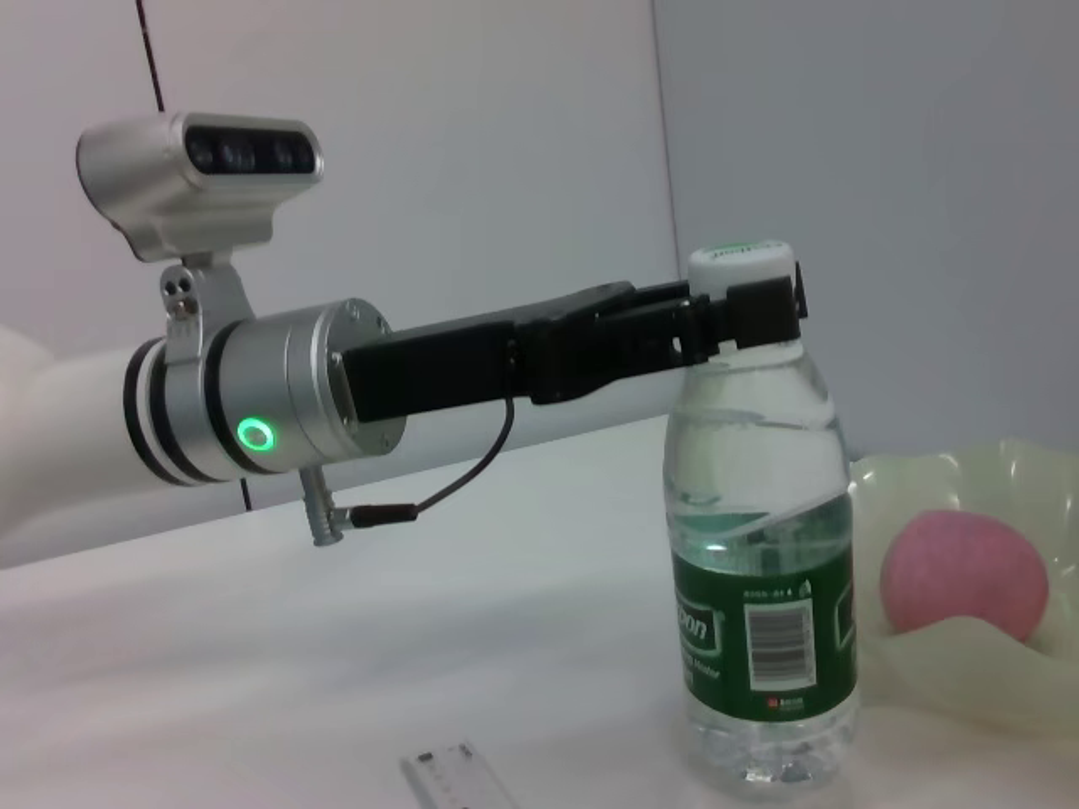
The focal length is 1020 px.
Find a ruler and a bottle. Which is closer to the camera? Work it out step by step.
Ruler: pixel (450, 776), depth ≈ 38.4 cm
Bottle: pixel (754, 462), depth ≈ 32.5 cm
Depths: 32.5 < 38.4
Answer: bottle
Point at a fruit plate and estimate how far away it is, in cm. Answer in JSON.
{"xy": [956, 666], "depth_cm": 37.9}
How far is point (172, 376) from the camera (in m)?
0.367
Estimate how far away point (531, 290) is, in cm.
82.1
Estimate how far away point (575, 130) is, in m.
0.808
